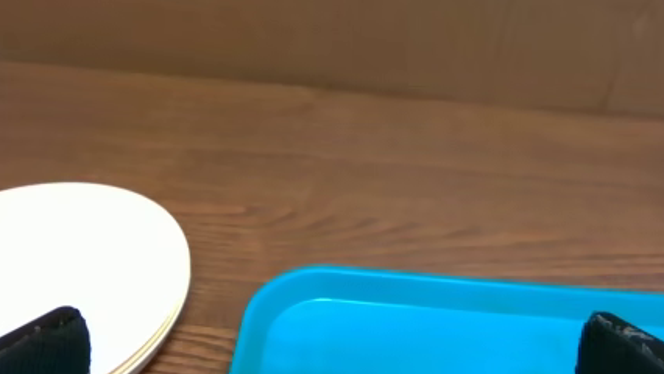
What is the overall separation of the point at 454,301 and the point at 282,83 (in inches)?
15.19

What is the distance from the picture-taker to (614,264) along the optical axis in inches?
14.88

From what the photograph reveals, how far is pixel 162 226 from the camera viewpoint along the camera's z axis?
1.134 feet

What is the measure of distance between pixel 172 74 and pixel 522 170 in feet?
1.433

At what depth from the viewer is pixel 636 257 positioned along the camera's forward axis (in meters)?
0.387

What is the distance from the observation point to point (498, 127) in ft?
1.822

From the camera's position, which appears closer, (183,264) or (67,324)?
(67,324)

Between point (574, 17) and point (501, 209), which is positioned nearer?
point (501, 209)

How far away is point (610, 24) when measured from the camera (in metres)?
0.543

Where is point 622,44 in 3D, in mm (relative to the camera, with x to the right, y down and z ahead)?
(328, -161, 556)

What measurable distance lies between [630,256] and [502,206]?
101 mm

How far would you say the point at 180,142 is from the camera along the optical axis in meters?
0.482

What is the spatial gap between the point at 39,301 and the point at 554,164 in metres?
0.447

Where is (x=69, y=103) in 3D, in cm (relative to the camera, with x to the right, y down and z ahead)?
(-28.1, -8.9, 53.6)

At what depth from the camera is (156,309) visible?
29.9 centimetres

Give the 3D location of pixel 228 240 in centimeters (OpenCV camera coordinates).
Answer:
(-7.5, 3.8, 36.9)

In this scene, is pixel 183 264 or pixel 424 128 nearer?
pixel 183 264

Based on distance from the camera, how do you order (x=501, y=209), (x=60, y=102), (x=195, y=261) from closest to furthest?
(x=195, y=261) → (x=501, y=209) → (x=60, y=102)

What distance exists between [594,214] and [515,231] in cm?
8.3

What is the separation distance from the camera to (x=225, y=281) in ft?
1.106

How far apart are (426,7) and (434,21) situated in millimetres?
19

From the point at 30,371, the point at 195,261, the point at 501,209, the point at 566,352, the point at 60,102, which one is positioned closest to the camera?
the point at 30,371

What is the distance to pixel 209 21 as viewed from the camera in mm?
590
